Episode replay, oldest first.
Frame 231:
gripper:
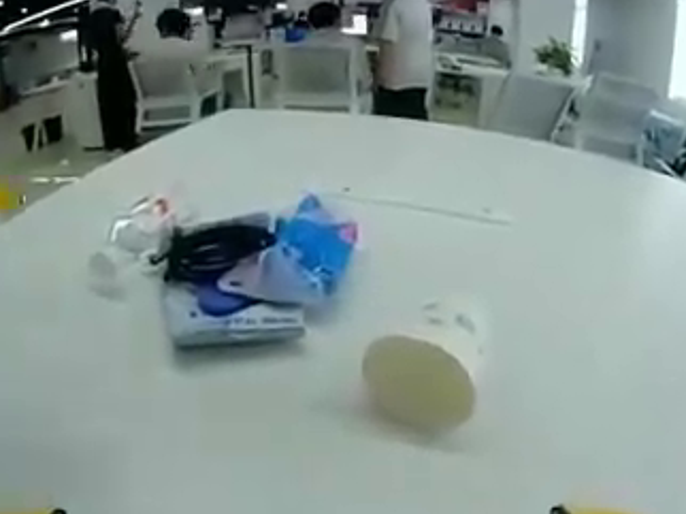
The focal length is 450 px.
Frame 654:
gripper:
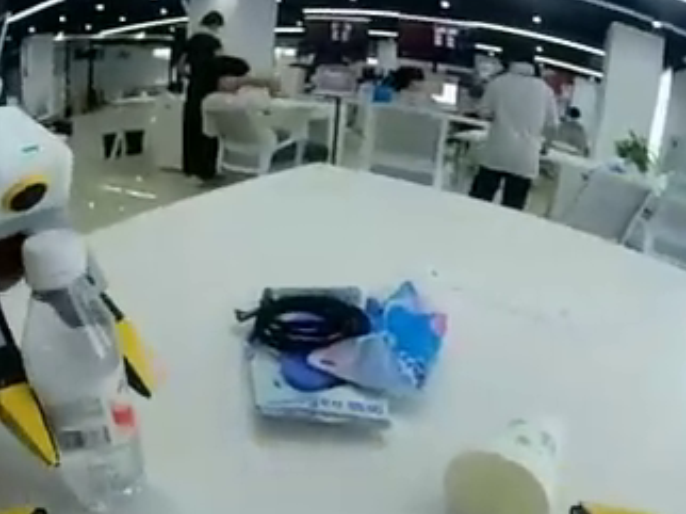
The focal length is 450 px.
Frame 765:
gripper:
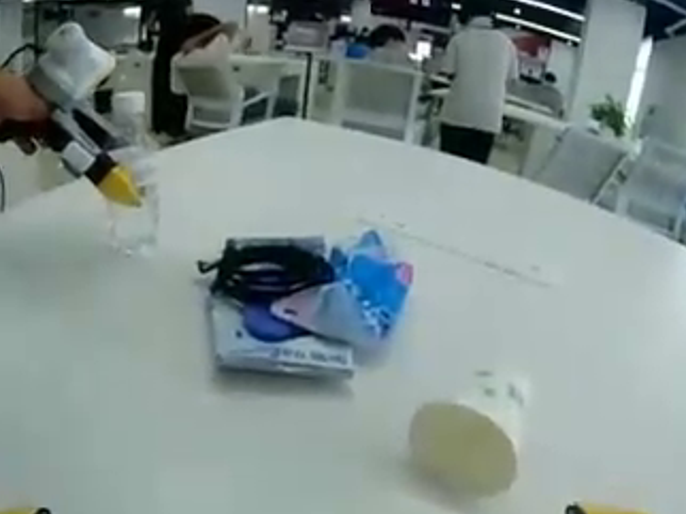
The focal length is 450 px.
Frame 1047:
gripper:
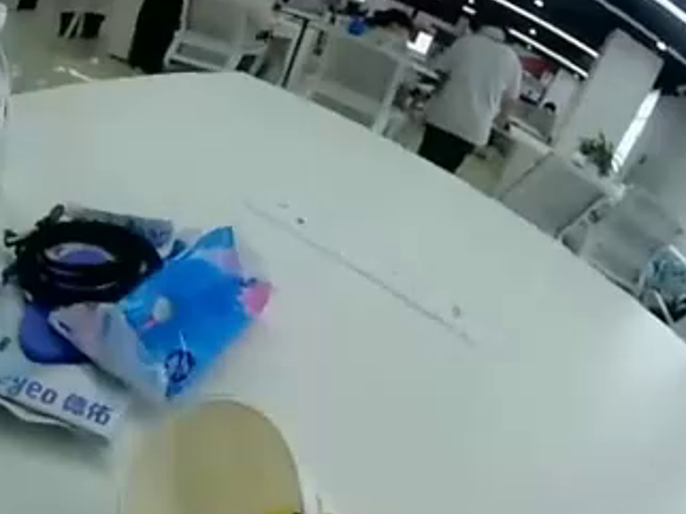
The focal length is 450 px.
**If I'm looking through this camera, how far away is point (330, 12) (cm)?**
322.8 centimeters.

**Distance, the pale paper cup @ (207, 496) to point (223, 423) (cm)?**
2.6 centimeters.

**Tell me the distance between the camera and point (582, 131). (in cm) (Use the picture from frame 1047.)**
482.0 centimeters.

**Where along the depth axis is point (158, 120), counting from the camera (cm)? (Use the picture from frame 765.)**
370.4 centimeters.

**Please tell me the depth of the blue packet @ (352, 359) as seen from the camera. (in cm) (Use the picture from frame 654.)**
37.3 centimeters.

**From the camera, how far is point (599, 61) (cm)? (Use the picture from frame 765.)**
455.5 centimeters.

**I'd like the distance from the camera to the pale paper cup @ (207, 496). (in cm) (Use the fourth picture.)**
12.7 centimeters.

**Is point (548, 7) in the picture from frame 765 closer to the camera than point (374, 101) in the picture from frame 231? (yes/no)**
No.

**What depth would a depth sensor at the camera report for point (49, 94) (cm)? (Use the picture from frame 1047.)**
58.0 centimeters.

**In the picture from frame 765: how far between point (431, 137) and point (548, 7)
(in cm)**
410.7 centimeters.

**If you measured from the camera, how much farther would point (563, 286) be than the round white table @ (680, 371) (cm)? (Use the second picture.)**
20.0 centimeters.

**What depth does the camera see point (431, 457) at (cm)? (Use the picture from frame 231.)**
25.5 centimeters.

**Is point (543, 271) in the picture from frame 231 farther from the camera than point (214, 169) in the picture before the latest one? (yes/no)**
No.

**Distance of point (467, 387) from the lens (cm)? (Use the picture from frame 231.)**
25.1 centimeters.

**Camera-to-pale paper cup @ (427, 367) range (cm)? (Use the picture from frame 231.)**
26.0 centimeters.

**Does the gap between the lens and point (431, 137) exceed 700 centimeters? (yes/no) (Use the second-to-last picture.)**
No.

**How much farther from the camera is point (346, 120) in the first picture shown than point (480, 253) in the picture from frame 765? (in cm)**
48.7 centimeters.

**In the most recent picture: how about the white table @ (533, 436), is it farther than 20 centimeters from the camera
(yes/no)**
Yes.

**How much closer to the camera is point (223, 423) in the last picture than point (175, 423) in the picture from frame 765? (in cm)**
14.1 centimeters.

